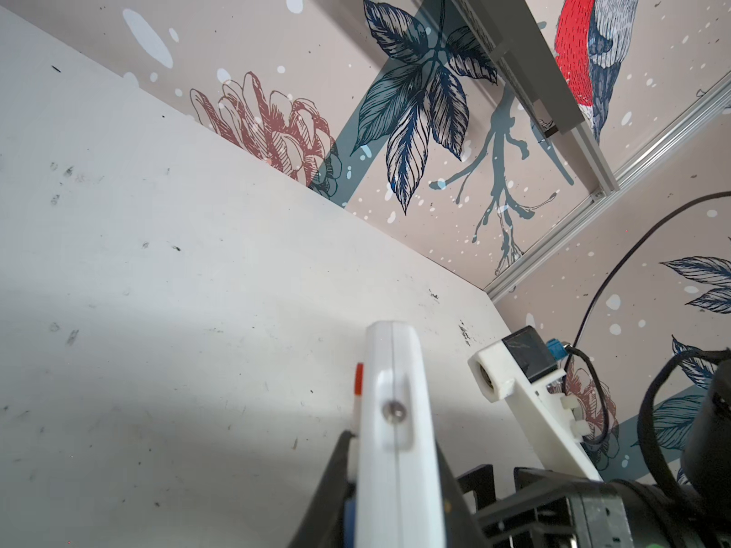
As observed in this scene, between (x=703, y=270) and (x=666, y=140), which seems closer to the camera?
(x=703, y=270)

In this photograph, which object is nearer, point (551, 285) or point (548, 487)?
point (548, 487)

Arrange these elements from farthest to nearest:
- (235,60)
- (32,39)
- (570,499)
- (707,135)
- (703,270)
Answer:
1. (707,135)
2. (703,270)
3. (235,60)
4. (32,39)
5. (570,499)

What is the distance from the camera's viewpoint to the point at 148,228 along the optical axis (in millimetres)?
288

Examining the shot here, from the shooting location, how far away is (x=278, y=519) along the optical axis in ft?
0.678

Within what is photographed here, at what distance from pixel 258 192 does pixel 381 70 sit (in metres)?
0.285

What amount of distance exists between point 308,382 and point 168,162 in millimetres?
282

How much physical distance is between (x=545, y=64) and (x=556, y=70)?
0.80 inches

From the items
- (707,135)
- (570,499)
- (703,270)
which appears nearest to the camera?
(570,499)

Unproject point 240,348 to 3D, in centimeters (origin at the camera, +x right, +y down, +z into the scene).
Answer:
(-10.4, 5.8, 26.9)

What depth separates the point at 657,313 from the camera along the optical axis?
0.632m

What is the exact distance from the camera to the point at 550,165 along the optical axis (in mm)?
710

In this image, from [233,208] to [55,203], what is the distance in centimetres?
15.9

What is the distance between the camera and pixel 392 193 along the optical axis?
26.29 inches

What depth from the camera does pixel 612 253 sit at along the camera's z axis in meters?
0.731

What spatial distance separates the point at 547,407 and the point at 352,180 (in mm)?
525

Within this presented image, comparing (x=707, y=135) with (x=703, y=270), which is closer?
(x=703, y=270)

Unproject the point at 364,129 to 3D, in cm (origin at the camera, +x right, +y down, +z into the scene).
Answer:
(0.0, -25.0, 56.7)

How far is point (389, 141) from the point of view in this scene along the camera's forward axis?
0.592m

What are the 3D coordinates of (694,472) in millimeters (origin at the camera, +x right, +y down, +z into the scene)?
(173, 98, 153)

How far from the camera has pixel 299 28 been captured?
17.73 inches

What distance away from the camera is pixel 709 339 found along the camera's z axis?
1.832 feet

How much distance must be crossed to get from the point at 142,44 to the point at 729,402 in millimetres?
647
